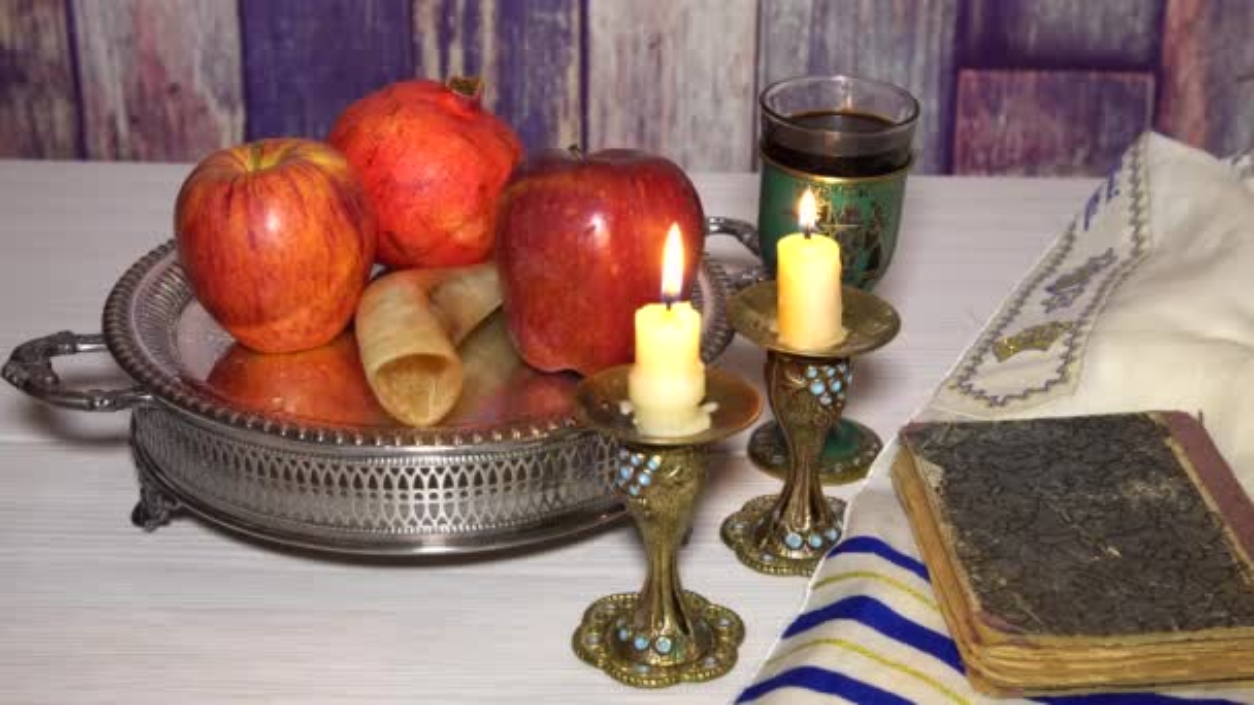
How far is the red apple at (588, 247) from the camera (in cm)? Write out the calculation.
Edge pixels: (601, 149), (601, 370)
Actual size ≈ 8.4 cm
Size in the image = 370 − 149 = 221 px
Focal length ≈ 2580 px
Depth = focal length × actual size / size in the image = 2580 × 8.4 / 221 = 98.1 cm
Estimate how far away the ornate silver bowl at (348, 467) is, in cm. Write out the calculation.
Edge pixels: (0, 368), (622, 510)
Actual size ≈ 23.6 cm
Size in the image = √((622 − 0)² + (510 − 368)²) = 638 px
Depth = focal length × actual size / size in the image = 2580 × 23.6 / 638 = 95.4 cm
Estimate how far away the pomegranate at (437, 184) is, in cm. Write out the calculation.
Edge pixels: (330, 142), (521, 142)
Actual size ≈ 7.8 cm
Size in the image = 521 − 330 = 191 px
Depth = focal length × actual size / size in the image = 2580 × 7.8 / 191 = 105.4 cm
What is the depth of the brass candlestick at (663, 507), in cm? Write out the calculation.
Edge pixels: (628, 366), (618, 682)
Actual size ≈ 11.0 cm
Size in the image = √((628 − 618)² + (682 − 366)²) = 316 px
Depth = focal length × actual size / size in the image = 2580 × 11.0 / 316 = 89.8 cm
